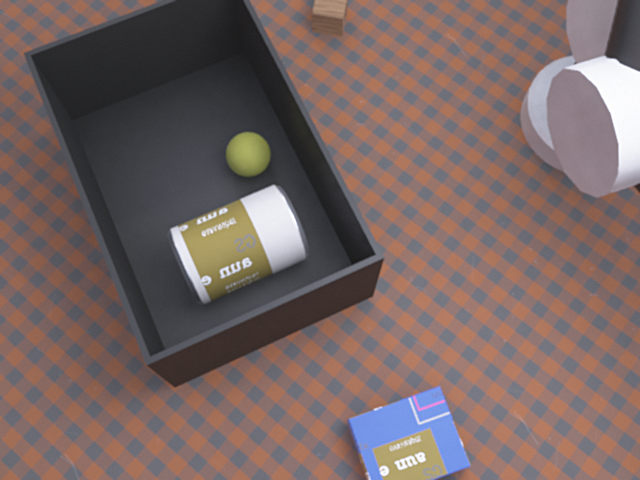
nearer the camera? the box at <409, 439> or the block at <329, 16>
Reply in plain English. The box is closer.
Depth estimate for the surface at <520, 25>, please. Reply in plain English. That's 79.4 centimeters.
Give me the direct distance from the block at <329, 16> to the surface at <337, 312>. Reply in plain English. Straight line: 30.6 centimeters.
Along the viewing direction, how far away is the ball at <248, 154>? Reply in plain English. Close to 69.4 centimeters.
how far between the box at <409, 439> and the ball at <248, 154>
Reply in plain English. Roughly 29.6 centimeters in a straight line.
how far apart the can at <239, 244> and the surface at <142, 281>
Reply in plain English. 12.2 centimeters
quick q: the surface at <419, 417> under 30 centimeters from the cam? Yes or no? no
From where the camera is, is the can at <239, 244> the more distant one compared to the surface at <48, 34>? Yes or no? no
